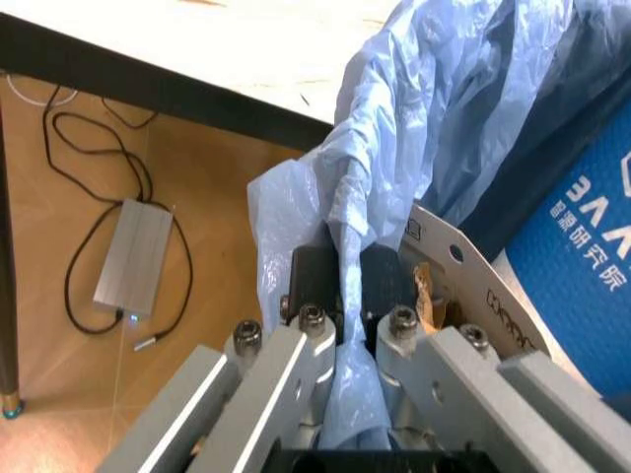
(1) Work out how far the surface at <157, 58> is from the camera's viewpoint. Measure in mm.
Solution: 218 mm
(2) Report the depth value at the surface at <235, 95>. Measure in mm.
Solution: 242 mm
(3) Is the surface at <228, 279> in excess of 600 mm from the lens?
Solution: yes
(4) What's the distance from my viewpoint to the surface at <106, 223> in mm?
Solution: 881 mm
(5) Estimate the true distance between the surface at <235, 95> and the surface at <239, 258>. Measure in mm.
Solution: 821 mm
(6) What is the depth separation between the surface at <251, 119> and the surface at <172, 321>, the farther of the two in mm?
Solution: 594 mm
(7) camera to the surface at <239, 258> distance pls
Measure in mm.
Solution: 1032 mm
